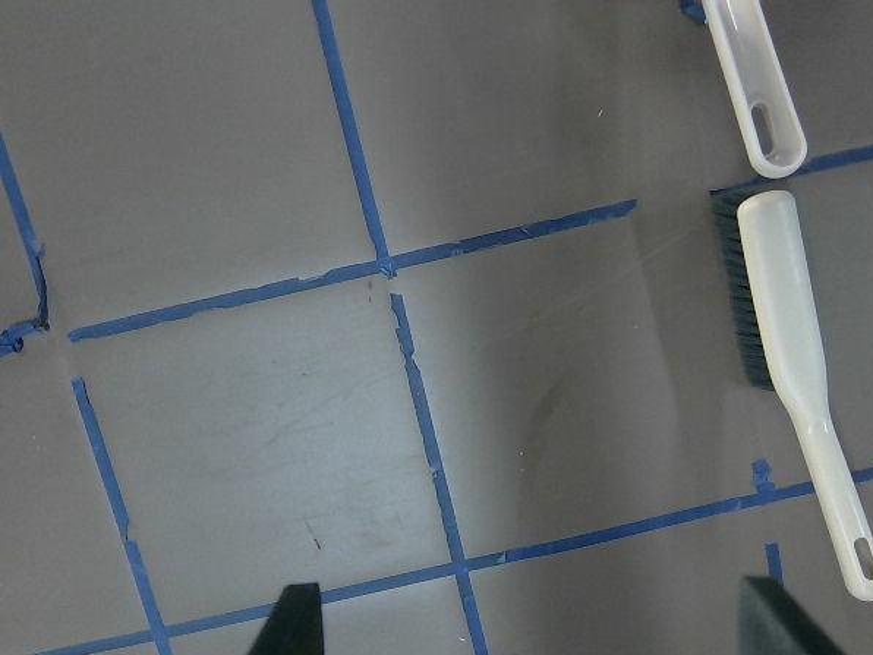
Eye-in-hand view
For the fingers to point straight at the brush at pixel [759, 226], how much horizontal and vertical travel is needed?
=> right by 6.7 inches, then up by 4.2 inches
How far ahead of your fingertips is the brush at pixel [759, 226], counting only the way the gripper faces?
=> 11.6 inches
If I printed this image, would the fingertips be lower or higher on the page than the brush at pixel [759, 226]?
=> lower
